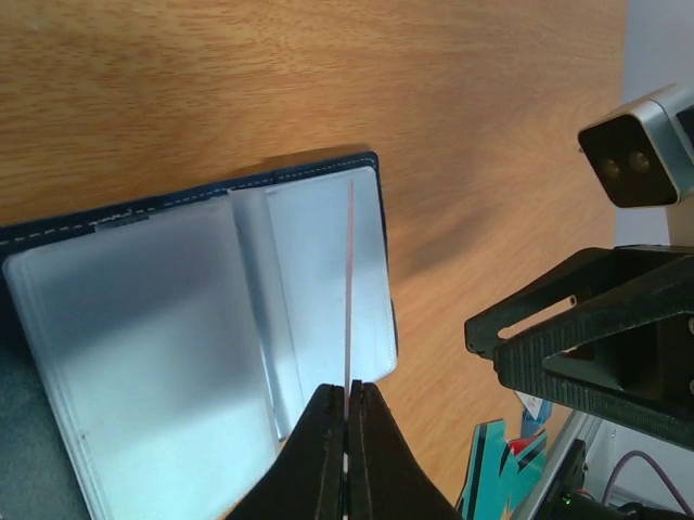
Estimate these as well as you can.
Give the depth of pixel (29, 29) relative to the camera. roughly 10.0 cm
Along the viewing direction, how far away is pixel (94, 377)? roughly 10.5 cm
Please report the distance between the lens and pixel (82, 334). roughly 10.3 cm
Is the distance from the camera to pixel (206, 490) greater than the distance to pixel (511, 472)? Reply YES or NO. NO
